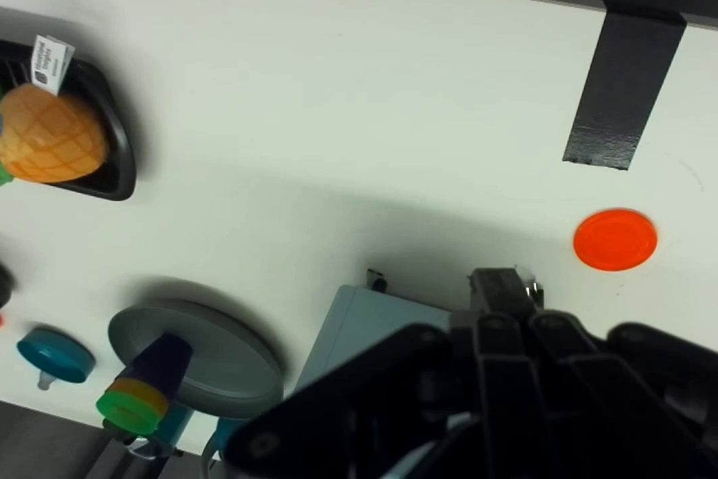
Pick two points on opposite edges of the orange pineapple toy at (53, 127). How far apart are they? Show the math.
Physical span ≈ 7.8 cm
Opposite edges: (37, 182), (63, 96)
Span in pixels = √((63 - 37)² + (182 - 96)²) = 90 px
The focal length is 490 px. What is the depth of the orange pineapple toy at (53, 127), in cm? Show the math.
Distance from the camera = focal length × physical span / span in pixels = 490 × 7.8 / 90 = 42.5 cm
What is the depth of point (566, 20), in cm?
32.6
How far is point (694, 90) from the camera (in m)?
0.338
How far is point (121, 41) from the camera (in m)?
0.408
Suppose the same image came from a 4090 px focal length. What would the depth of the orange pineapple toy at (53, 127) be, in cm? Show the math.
Distance from the camera = focal length × physical span / span in pixels = 4090 × 7.8 / 90 = 354.5 cm
